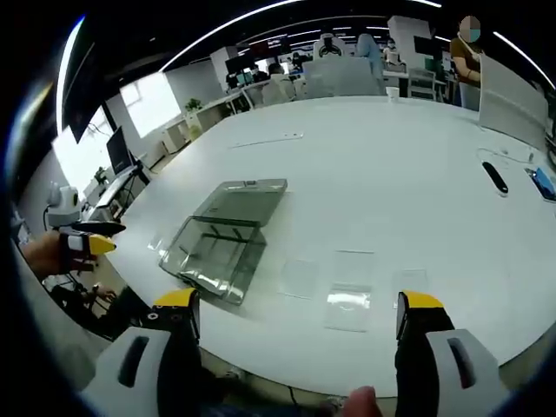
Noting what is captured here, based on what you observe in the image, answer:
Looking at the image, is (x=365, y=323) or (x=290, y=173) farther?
(x=290, y=173)

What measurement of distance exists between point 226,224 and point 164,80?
5.60 metres

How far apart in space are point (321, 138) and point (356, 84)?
0.87 meters

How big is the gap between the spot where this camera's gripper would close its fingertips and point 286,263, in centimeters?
12.7

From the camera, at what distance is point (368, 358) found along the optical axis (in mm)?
137

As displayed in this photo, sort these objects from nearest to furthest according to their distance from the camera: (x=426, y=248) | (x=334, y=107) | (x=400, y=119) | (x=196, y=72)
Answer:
(x=426, y=248) < (x=400, y=119) < (x=334, y=107) < (x=196, y=72)

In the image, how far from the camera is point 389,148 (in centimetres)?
39.4

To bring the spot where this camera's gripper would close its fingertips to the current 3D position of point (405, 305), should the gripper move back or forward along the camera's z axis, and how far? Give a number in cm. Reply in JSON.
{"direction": "back", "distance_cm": 4.9}

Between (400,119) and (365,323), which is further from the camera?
(400,119)

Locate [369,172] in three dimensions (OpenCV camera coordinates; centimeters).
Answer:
(16.0, -8.0, 34.7)

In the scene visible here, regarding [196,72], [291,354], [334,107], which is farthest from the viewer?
[196,72]

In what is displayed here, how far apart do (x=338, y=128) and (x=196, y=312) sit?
605mm

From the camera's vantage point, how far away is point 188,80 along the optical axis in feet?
12.02

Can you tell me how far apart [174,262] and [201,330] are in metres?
0.14

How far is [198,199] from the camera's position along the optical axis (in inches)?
17.33

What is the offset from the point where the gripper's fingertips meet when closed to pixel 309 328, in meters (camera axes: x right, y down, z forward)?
(0.009, 0.080, 0.052)

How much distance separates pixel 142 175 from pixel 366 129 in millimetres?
1160

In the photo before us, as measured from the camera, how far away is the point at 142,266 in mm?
313

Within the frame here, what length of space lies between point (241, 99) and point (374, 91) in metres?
3.60

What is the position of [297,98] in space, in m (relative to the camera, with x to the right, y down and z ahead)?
(0.080, -1.600, 2.240)

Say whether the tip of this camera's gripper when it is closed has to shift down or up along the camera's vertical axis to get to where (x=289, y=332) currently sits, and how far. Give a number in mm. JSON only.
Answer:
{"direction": "down", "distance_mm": 87}

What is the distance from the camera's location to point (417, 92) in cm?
178.8

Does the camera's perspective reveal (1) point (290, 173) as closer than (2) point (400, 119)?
Yes

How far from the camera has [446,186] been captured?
26.6 cm

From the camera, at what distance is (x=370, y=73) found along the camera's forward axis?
88.8 cm

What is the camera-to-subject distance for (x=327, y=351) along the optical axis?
0.511 ft

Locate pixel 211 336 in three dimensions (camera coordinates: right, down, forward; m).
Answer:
(-0.110, 0.171, 0.190)
